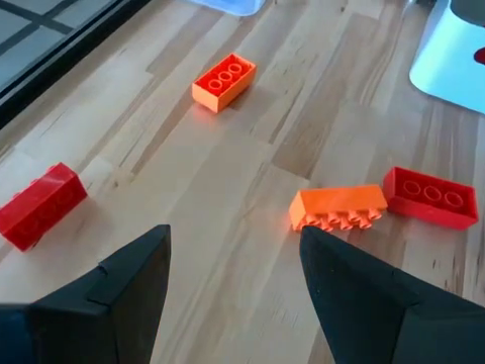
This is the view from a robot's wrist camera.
> How wide does the lone red brick seen at (35, 205) measure?
a. 33 mm
b. 54 mm
a
> How far is the orange brick seen at (337, 206) from where the picture was taken?
a. 238 mm
b. 2223 mm
c. 1056 mm
d. 501 mm
a
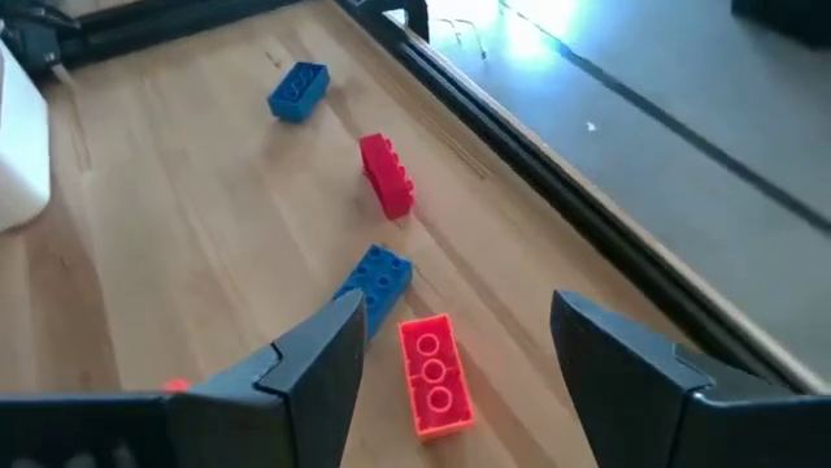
> How wide does the orange-red brick seen at (435, 375) measure?
a. 33 mm
b. 8 mm
c. 16 mm
a
> How far is the orange-red brick seen at (435, 375) from where the picture was taken?
a. 245 mm
b. 169 mm
c. 117 mm
a
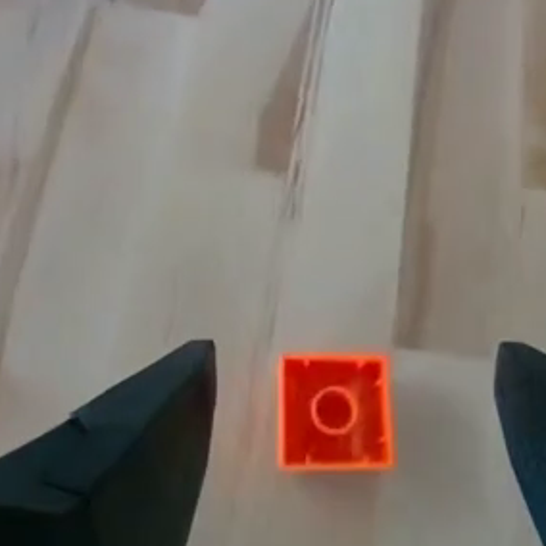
> How wide does the block seen at (335, 412) measure?
a. 14 mm
b. 31 mm
b
> How far is the block seen at (335, 412) from where the picture was taken?
a. 285 mm
b. 177 mm
b
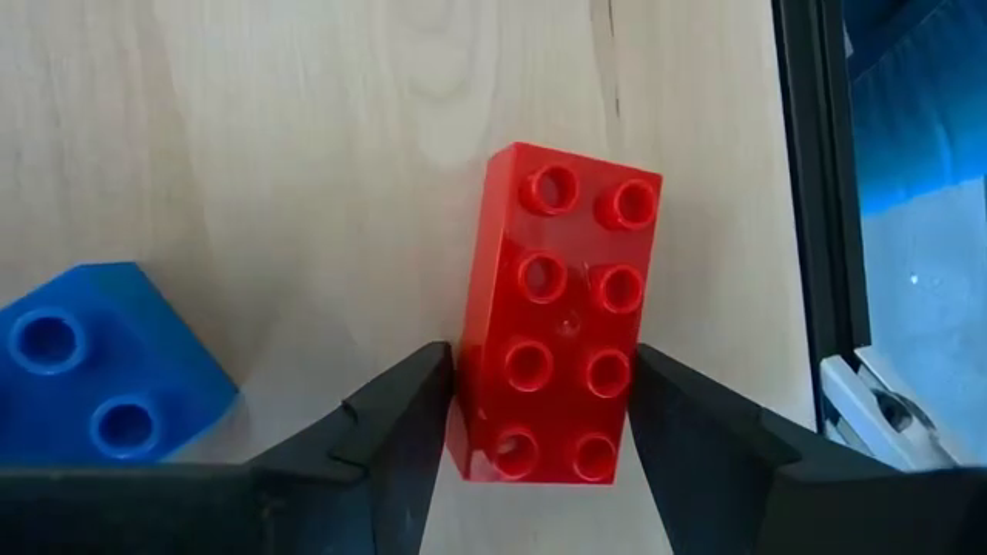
> How wide does the red brick seen at (562, 313) measure?
a. 33 mm
b. 16 mm
a
> How far is the red brick seen at (562, 313) from where the picture was taken?
a. 170 mm
b. 599 mm
c. 90 mm
d. 319 mm
c
